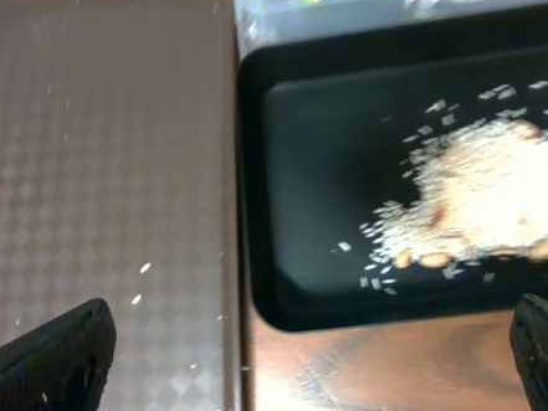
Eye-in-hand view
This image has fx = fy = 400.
To be level with the black tray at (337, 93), the gripper must still advance 0.231 meters.
The off-center distance of the black tray from the gripper centerline is 0.023 meters right.
